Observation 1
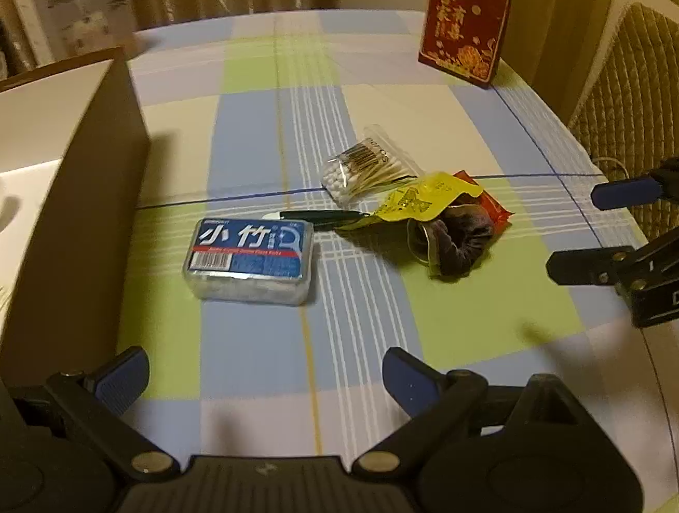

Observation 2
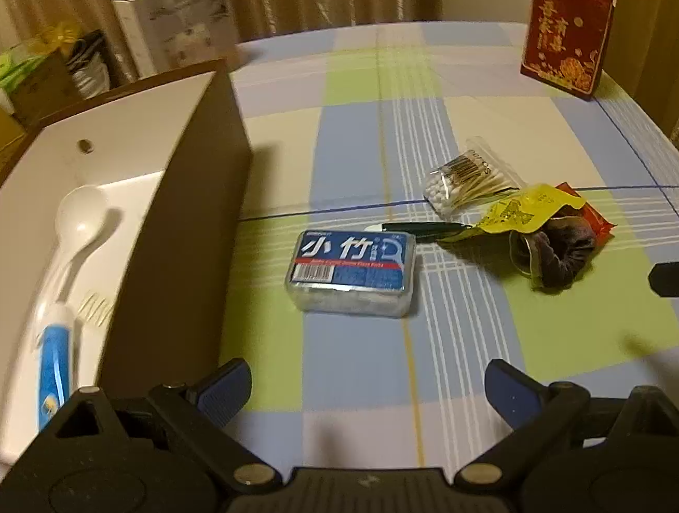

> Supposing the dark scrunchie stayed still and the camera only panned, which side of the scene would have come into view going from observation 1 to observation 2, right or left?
left
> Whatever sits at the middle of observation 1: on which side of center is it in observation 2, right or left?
right
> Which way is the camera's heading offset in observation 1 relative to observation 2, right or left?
right
